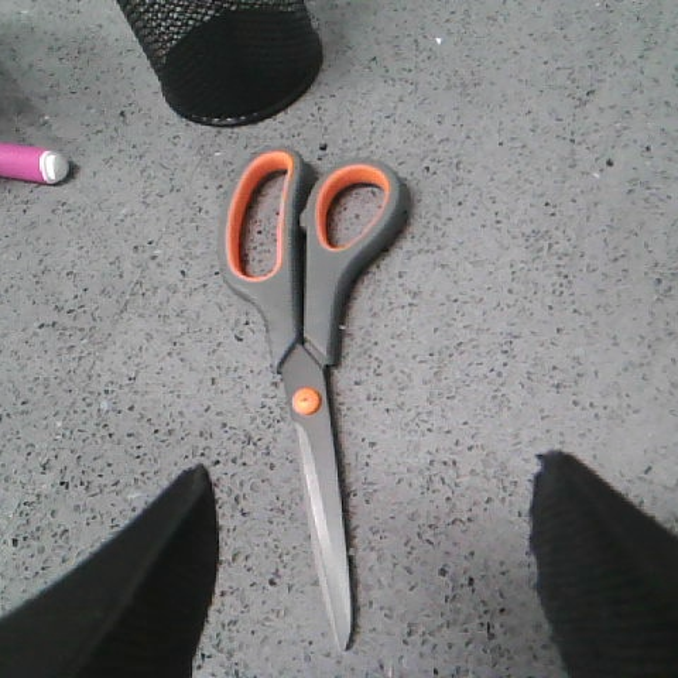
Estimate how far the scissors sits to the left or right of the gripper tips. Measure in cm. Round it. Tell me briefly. Looks like 3 centimetres left.
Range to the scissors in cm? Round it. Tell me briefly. Roughly 27 centimetres.
